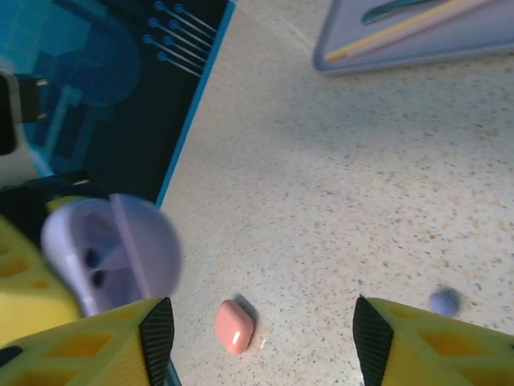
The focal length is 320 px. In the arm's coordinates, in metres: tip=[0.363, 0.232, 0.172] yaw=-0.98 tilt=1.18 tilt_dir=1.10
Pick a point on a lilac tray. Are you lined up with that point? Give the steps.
Lilac tray: pixel (483, 31)
Where the gripper would land if it went straight down: (476, 333)
Error right in the picture ≈ 0.066 m
Error up in the picture ≈ 0.198 m
Picture right, in the arm's axes = (cos(yaw), sin(yaw)) = (cos(-0.98), sin(-0.98)) = (0.557, -0.830)
Picture up, in the arm's axes = (-sin(yaw), cos(yaw)) = (0.830, 0.557)
Move = error right × picture right + error up × picture up = 0.066 × (0.557, -0.830) + 0.198 × (0.830, 0.557) = (0.201, 0.056) m
Target = tip + move = (0.363, 0.232) + (0.201, 0.056) = (0.564, 0.288) m
Length of the move = √(0.201² + 0.056²) = 0.209 m
Lined up (within 0.02 m)? 0.209 ≥ 0.02, so no
